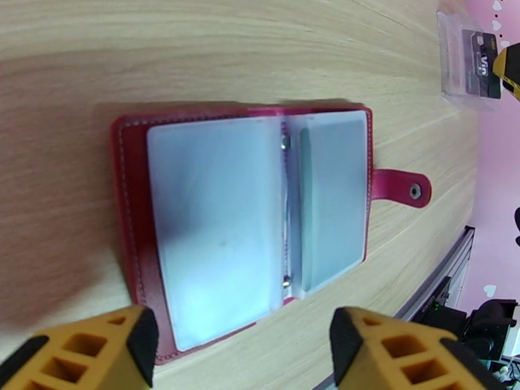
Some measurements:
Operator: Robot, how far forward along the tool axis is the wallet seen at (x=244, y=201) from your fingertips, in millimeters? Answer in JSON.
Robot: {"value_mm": 48}
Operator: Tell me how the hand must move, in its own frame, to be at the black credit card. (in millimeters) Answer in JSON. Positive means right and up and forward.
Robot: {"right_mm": 297, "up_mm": 83, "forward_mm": 253}
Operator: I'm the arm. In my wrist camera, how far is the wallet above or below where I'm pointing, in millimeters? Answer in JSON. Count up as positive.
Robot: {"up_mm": 13}
